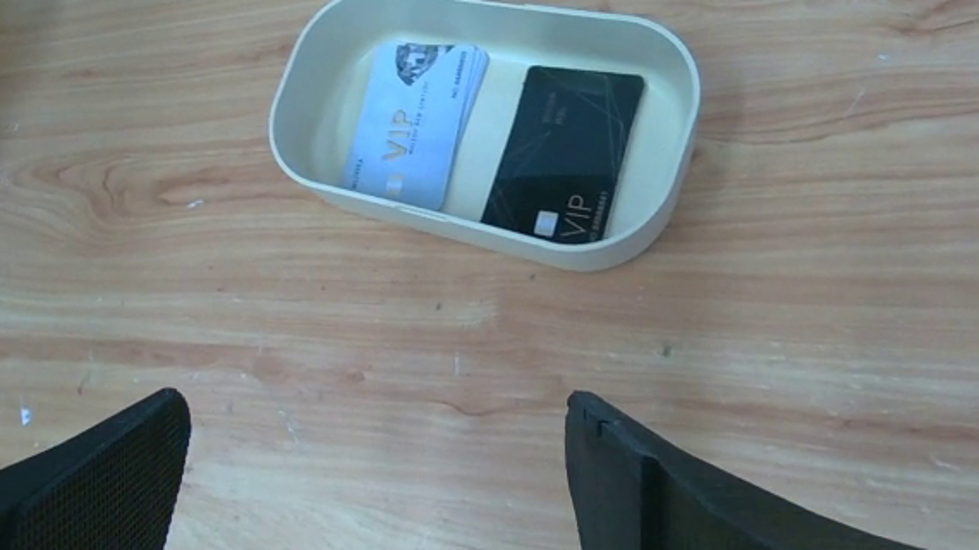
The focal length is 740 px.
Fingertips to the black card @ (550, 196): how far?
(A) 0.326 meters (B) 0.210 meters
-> (B)
